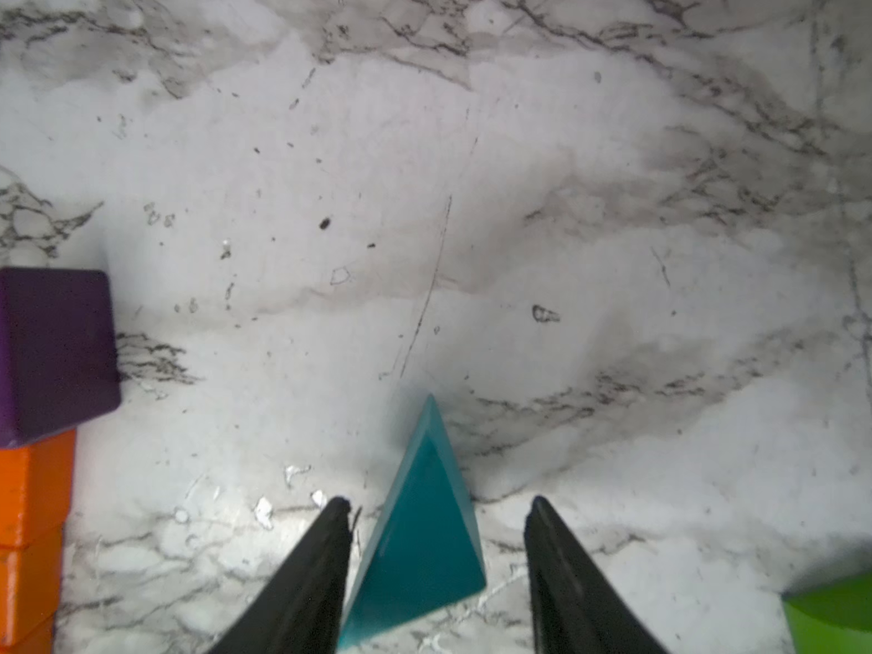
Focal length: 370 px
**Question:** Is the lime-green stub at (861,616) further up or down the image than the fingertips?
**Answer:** In the image, the lime-green stub at (861,616) appears further down.

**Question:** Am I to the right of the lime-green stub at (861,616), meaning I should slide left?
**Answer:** no

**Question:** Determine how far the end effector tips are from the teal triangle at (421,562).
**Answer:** Around 1.0cm to the teal triangle at (421,562).

